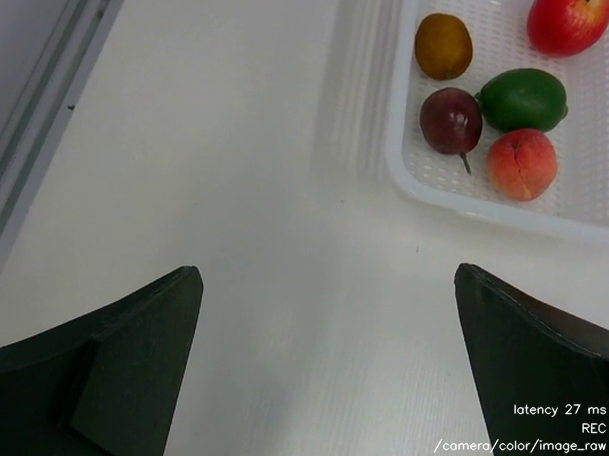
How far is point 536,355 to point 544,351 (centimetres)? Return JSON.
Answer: {"result_cm": 0.4}
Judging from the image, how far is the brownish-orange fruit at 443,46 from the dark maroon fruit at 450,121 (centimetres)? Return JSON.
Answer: {"result_cm": 8.7}
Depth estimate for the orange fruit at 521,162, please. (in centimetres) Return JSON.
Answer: {"result_cm": 39.5}
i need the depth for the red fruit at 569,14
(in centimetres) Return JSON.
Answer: {"result_cm": 43.4}
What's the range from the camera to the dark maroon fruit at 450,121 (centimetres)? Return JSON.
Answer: {"result_cm": 40.5}
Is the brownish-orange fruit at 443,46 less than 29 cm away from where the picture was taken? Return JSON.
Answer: {"result": false}
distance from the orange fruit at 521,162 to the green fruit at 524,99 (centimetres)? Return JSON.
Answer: {"result_cm": 6.6}
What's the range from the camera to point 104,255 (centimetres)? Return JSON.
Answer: {"result_cm": 39.4}
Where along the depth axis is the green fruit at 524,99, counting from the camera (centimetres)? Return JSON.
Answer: {"result_cm": 41.2}
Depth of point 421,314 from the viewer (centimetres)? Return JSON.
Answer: {"result_cm": 41.1}
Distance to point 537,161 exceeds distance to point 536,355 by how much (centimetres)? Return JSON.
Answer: {"result_cm": 30.3}
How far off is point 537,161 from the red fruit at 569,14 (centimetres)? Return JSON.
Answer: {"result_cm": 17.4}
